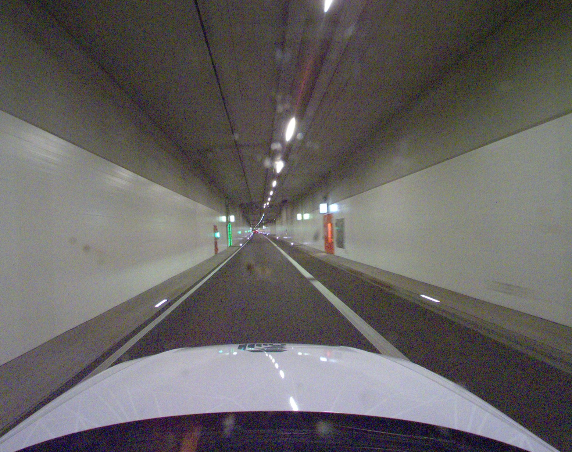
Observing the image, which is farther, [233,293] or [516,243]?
[233,293]

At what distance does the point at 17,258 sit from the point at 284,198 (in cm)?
2978

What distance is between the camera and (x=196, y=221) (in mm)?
13988

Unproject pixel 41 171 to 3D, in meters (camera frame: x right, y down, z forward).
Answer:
(-3.50, -0.77, 3.90)

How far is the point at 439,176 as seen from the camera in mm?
7559

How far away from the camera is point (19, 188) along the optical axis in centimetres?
351

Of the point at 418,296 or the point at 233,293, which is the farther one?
the point at 233,293

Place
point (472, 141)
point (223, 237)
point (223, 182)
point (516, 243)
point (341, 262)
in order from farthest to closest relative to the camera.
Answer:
point (223, 237) → point (223, 182) → point (341, 262) → point (472, 141) → point (516, 243)

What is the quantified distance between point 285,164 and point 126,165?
370 inches

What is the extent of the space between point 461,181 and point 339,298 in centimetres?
364

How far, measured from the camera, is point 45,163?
400cm

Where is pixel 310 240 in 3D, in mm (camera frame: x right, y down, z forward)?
(2027, 1249, 26232)

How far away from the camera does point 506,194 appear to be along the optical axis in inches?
224

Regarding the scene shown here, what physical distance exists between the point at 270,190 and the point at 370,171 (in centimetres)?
1428

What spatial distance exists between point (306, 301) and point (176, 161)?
25.0 feet

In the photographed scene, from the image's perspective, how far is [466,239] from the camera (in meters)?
6.73

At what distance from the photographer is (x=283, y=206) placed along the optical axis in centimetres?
5245

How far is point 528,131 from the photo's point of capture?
5.22m

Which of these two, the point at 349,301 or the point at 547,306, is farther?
the point at 349,301

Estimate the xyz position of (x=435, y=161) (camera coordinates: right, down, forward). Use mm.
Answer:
(3627, -1567, 7704)

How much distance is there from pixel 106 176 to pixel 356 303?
576 cm

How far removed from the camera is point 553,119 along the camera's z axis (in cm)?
481

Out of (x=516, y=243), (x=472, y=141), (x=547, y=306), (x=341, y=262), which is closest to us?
(x=547, y=306)
